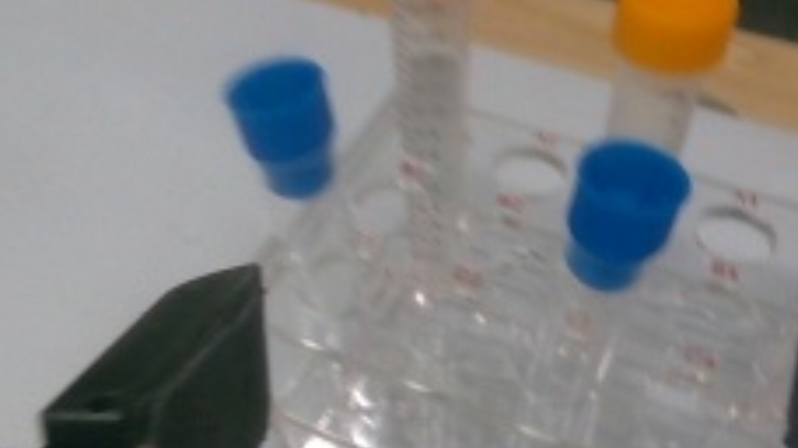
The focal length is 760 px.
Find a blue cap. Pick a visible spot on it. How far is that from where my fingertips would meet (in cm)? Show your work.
Where the fingertips would meet: at (514, 316), depth ≈ 11.2 cm
Blue cap: at (278, 89), depth ≈ 12.1 cm
Forward = object depth - fingertip depth = 12.1 - 11.2 = 0.9 cm
Right of the fingertips ≈ -3.7 cm
Down from the fingertips ≈ -3.5 cm
Distance = √(forward² + right² + down²) = √(0.9² + (-3.7)² + (-3.5)²) = 5.2 cm
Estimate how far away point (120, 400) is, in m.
0.064
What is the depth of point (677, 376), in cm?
14.6
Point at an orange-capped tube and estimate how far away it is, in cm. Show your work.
Location: (673, 1)
Opposite edges: (615, 40), (713, 66)
Size in pixels = √((713 - 615)² + (66 - 40)²) = 101 px
Physical size ≈ 1.8 cm
Depth = focal length × physical size / size in pixels = 760 × 1.8 / 101 = 13.5 cm
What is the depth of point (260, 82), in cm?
12.2
